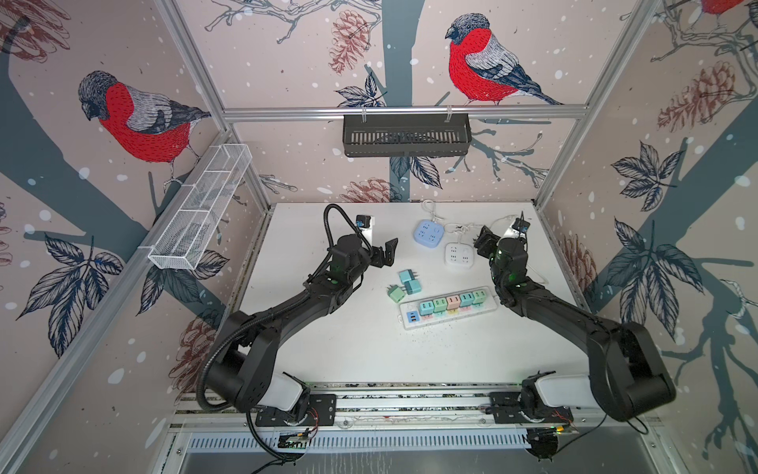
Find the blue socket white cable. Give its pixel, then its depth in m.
(433, 216), 1.165 m
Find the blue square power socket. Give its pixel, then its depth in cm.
(427, 232), 108.9 cm
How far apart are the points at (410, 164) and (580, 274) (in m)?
0.735
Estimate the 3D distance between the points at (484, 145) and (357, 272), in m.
0.705
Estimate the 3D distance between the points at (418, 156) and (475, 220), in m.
0.343
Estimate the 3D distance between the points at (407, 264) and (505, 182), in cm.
55.4
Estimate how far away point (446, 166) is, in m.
1.150
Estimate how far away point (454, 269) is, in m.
1.017
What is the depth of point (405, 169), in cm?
116.2
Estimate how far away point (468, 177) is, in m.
1.187
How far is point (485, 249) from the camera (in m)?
0.795
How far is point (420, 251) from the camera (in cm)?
108.4
